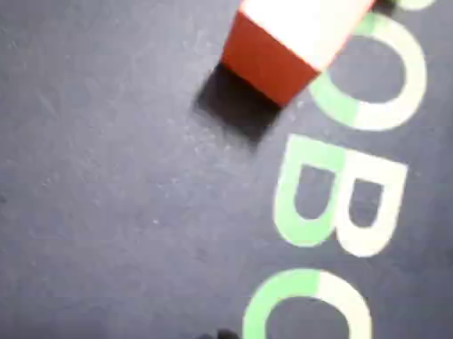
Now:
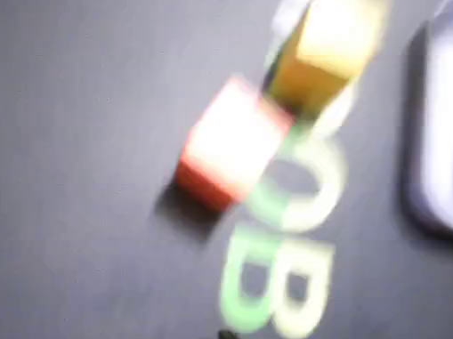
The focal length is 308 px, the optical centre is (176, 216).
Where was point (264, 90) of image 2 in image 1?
out of view
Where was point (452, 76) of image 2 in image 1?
out of view
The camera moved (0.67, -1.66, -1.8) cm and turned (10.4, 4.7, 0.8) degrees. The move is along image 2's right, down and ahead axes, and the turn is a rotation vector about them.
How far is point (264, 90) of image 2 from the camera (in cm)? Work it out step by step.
Match in image 1: out of view, so can't triangulate
Estimated depth ~ 14.7 cm
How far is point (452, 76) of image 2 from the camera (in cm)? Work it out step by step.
Match in image 1: out of view, so can't triangulate
Estimated depth ~ 15.9 cm
